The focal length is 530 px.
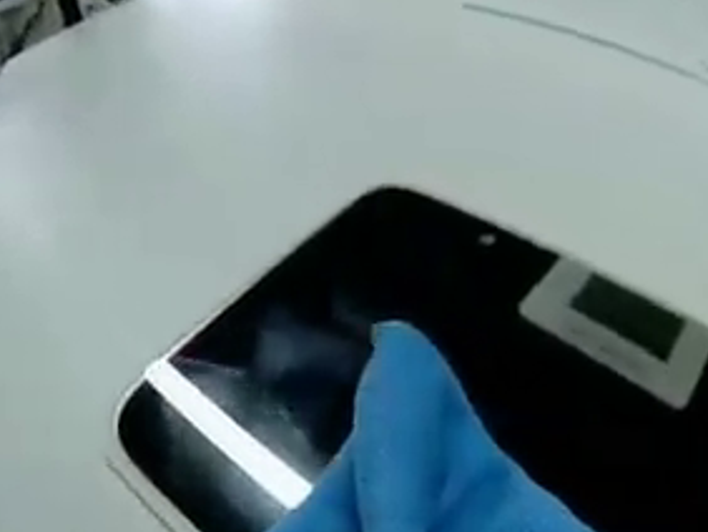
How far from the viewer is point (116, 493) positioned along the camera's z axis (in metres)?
0.142

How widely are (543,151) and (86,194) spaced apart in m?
0.245

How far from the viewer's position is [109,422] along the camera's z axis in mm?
160

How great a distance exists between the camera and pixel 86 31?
54.8cm

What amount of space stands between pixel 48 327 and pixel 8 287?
4.6cm

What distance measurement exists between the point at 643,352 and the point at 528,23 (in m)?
0.363

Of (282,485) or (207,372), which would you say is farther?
(207,372)

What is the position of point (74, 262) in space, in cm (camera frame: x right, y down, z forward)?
(-13.0, -0.4, 22.3)

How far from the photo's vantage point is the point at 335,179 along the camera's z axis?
9.82 inches

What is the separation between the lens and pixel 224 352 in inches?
6.85

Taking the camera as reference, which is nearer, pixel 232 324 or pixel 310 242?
pixel 232 324

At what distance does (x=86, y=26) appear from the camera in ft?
1.877

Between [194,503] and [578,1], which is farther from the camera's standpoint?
[578,1]

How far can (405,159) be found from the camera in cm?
25.9

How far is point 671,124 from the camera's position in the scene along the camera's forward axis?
286mm

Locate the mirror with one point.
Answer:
[538, 427]

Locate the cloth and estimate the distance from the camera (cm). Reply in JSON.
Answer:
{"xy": [415, 475], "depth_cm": 10.7}

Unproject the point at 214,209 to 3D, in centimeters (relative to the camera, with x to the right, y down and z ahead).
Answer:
(-6.5, -2.7, 24.1)

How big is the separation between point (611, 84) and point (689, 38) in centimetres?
21.3
